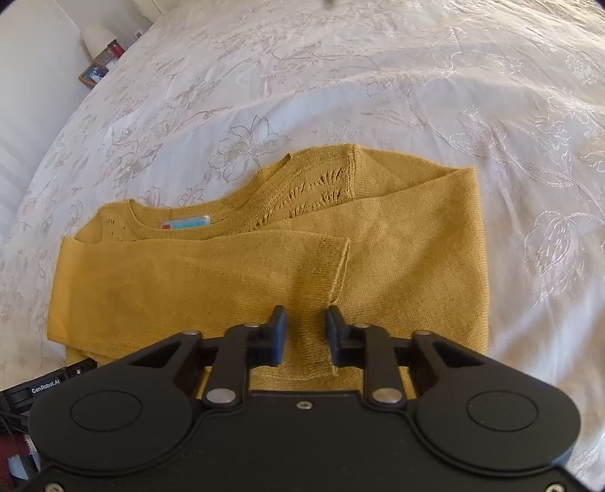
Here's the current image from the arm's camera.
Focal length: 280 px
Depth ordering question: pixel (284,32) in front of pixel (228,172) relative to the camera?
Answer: no
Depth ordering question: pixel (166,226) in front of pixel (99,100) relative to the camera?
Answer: yes
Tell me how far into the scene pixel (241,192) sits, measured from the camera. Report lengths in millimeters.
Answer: Somewhere near 219 millimetres.
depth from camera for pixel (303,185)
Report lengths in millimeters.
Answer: I'd estimate 197 millimetres.
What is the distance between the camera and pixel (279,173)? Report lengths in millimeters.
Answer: About 206 millimetres.
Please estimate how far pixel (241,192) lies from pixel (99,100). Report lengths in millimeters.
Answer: 827 millimetres or so.
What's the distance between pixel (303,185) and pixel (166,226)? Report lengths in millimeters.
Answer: It's about 134 millimetres.
